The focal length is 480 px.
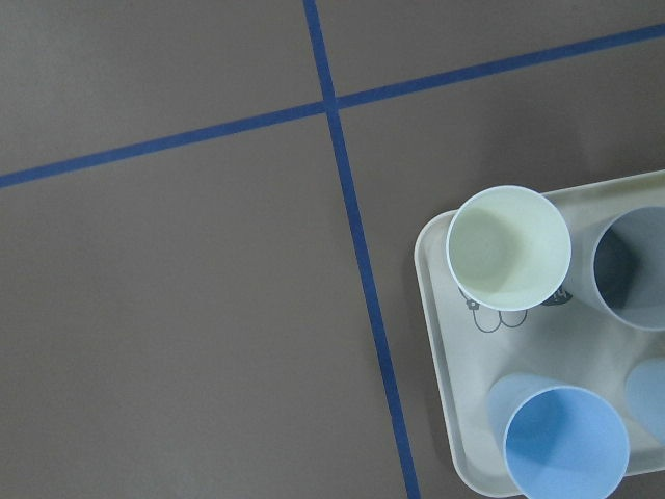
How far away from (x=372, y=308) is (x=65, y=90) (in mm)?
313

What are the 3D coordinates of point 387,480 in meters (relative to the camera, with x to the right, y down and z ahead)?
(0.043, 0.183, 0.387)

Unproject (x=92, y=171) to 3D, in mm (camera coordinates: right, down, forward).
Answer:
(-200, -68, 403)

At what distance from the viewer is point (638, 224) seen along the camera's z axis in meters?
0.332

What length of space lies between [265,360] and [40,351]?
19.0 centimetres

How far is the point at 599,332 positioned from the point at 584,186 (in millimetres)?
115

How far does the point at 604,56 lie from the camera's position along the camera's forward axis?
38.3 cm

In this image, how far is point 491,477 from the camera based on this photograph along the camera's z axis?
1.248 feet

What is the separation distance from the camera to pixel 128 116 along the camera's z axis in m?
0.401

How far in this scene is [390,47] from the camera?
15.40 inches

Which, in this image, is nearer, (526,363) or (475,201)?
(475,201)

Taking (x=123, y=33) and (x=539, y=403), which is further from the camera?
(x=123, y=33)

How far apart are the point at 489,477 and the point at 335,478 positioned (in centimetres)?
12.2

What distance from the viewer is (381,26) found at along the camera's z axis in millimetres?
392

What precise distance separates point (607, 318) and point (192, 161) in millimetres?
355

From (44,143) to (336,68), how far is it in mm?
252

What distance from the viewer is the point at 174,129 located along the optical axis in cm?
40.0

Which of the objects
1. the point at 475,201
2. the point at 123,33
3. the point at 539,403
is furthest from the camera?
the point at 123,33

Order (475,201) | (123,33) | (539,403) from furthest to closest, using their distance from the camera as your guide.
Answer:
1. (123,33)
2. (539,403)
3. (475,201)

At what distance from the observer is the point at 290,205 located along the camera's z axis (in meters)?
0.394

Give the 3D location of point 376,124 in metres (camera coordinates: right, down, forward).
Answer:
(0.035, -0.104, 0.391)

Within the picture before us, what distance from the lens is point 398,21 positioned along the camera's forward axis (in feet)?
1.283

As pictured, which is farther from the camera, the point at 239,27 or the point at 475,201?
the point at 239,27
